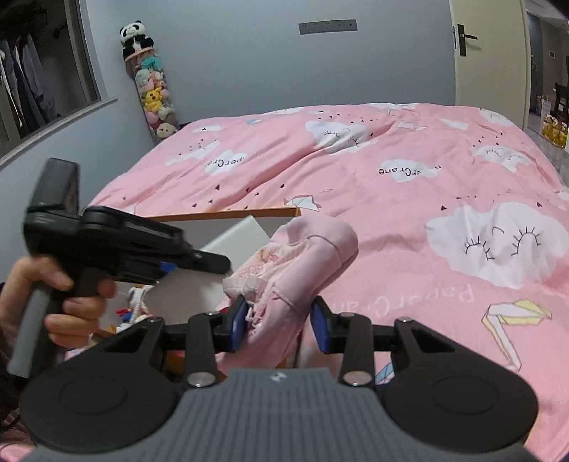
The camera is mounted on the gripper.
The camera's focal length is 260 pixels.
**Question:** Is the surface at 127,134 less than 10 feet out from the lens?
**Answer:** Yes.

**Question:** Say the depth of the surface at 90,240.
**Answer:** The surface at 90,240 sits 0.5 feet from the camera.

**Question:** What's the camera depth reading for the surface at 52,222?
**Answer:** The camera depth at the surface at 52,222 is 0.5 feet.

